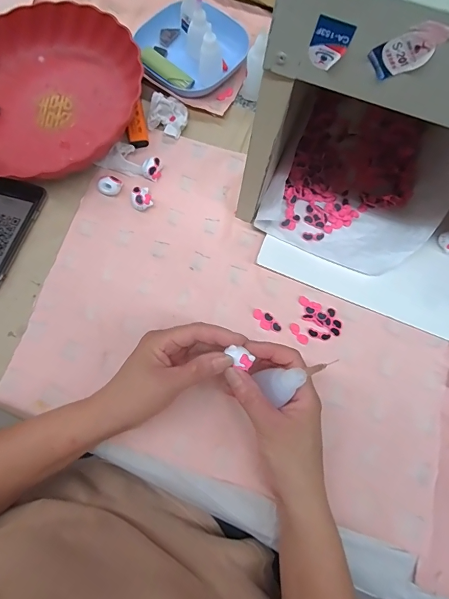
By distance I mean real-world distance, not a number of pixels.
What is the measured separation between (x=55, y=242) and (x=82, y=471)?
24.7 centimetres

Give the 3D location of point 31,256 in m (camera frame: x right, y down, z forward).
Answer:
(-0.220, -0.050, 0.405)

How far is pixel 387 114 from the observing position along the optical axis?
459mm

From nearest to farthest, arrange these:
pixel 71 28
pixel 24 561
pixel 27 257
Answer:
pixel 24 561, pixel 27 257, pixel 71 28

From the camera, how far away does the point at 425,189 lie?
416 mm

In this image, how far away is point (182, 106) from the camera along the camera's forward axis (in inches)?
18.00

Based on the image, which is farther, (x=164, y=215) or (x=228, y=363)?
(x=164, y=215)

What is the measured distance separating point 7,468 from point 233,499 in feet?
0.673

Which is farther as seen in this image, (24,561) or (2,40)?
(2,40)

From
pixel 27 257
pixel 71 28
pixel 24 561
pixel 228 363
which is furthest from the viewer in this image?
pixel 71 28

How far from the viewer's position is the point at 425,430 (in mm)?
382

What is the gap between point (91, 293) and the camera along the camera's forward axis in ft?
1.304

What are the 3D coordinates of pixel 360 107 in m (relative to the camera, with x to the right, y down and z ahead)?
(0.172, -0.246, 0.458)

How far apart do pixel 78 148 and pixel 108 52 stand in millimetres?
136

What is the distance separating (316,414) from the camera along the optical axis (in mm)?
332

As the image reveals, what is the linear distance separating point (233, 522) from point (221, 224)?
30.2 centimetres

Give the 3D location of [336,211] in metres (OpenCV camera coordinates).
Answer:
(0.126, -0.101, 0.414)

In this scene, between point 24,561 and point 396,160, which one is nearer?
point 24,561

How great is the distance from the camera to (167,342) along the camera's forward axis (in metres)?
0.330

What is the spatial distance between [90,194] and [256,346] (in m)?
0.269

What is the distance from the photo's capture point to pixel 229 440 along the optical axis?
1.241ft

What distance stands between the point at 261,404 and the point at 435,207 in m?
0.283

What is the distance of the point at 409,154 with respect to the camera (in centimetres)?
43.3
